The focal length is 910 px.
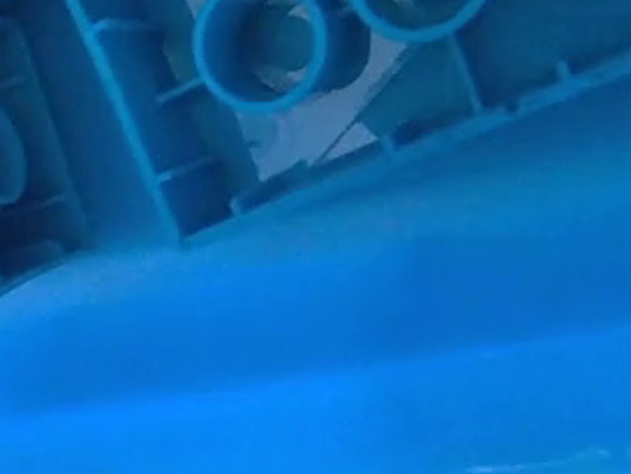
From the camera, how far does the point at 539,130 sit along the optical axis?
0.347ft

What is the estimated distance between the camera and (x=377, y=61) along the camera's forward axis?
0.11 meters

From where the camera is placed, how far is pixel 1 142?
0.335ft

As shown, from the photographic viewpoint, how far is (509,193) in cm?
10.7

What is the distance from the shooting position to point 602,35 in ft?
0.33

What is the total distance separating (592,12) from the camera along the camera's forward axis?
10.1cm
